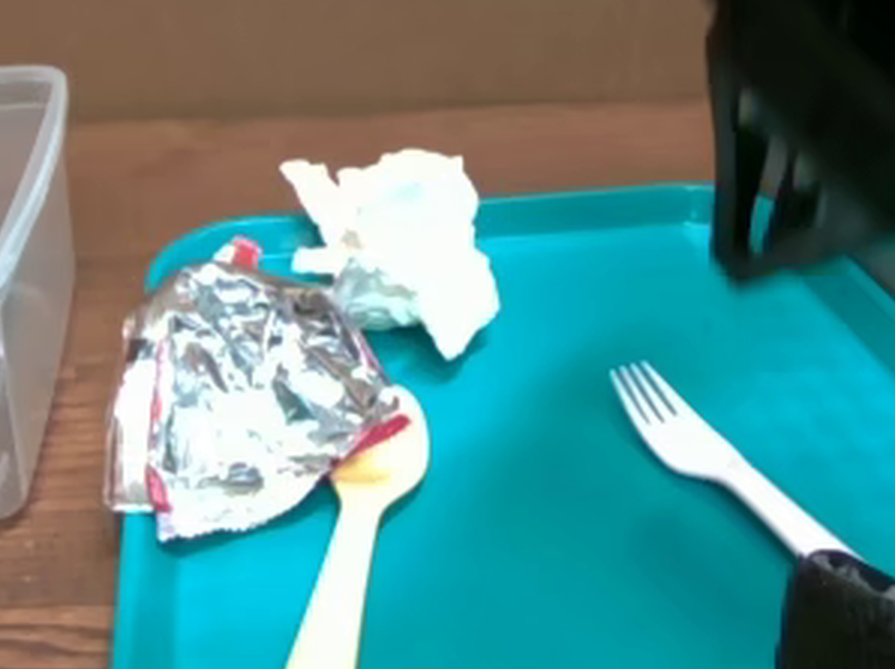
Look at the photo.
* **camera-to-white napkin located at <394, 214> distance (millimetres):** 385
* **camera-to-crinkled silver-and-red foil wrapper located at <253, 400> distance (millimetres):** 315
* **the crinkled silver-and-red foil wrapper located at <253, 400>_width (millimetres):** 93
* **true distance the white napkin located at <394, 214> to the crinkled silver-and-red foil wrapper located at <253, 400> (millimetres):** 106
